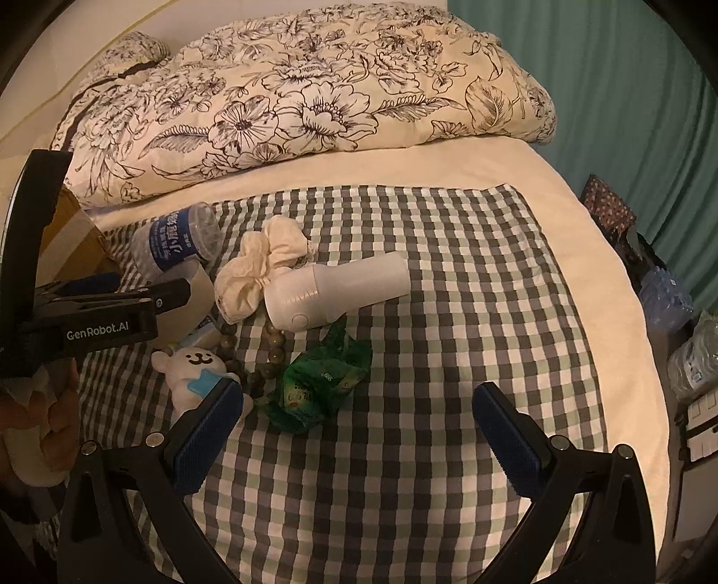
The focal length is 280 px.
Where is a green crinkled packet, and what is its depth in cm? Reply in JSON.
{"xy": [317, 382], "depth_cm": 14.4}
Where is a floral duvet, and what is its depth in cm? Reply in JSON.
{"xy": [268, 90], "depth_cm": 29.1}
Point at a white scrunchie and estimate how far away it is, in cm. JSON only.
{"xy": [240, 282], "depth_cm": 17.4}
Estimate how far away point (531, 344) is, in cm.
16.7
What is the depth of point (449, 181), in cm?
28.7
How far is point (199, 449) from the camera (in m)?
0.067
